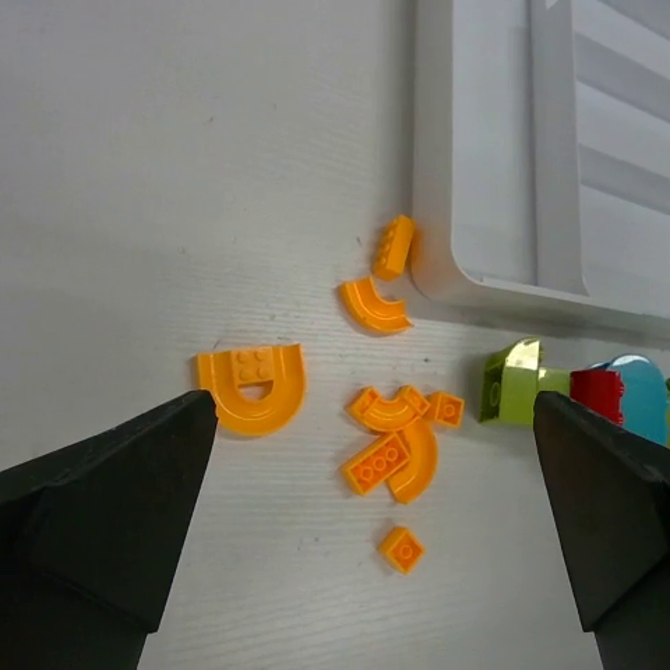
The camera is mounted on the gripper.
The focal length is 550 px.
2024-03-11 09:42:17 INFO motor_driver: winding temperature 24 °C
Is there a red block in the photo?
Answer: Yes, there is.
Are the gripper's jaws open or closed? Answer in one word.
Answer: Open
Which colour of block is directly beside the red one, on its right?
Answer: The blue one
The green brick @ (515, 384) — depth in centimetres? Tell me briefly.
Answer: 28.3 cm from the camera.
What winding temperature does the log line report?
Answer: The log line reports a winding temperature of 24 °C.
